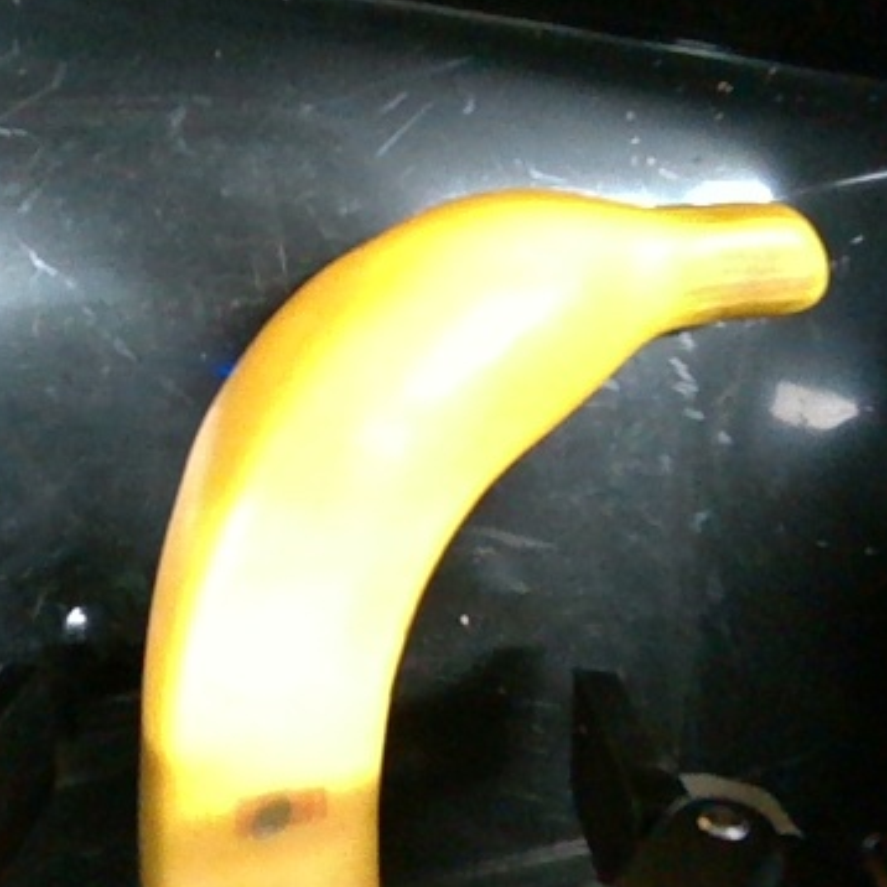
**For the tool to point directly at the banana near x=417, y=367, does it move up or down in the camera picture?**
Go up to aim at the banana.

**For alignment with the banana, is a rightward move of the end effector required? True or false?**
true

**What's the distance to the banana from the camera position in millimetres?**
Close to 125 millimetres.

